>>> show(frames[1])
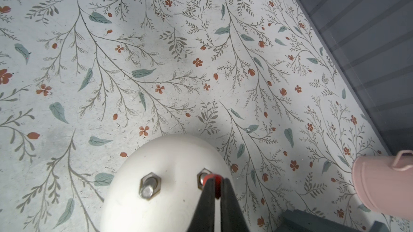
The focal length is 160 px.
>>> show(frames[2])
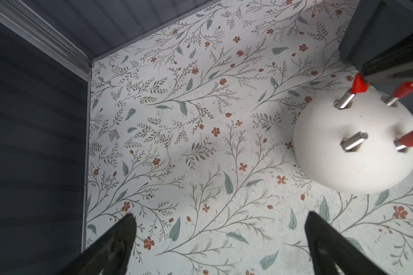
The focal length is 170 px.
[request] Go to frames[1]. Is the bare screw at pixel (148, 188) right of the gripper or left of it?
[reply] Left
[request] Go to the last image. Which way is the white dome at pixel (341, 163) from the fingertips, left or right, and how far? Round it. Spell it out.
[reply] Right twelve centimetres
